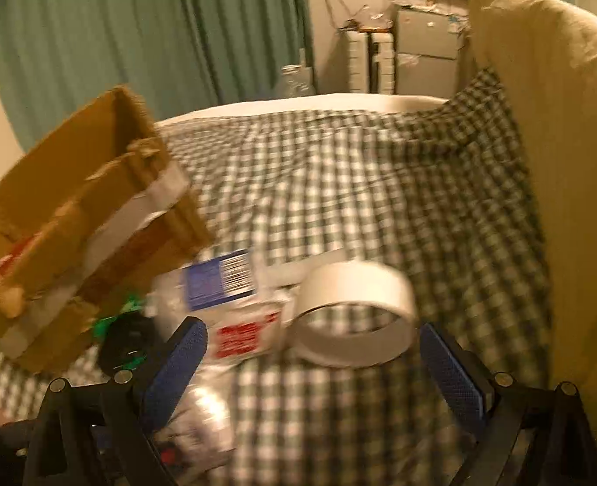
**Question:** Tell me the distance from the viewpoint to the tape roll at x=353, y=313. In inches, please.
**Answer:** 8.2 in

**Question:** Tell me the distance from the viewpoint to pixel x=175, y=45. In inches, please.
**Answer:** 54.8 in

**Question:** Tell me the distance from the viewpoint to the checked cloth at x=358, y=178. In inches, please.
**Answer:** 12.2 in

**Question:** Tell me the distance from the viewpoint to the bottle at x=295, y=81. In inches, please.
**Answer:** 53.2 in

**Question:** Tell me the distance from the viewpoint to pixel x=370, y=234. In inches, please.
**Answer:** 10.1 in

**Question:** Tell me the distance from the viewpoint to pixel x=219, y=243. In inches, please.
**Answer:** 10.6 in

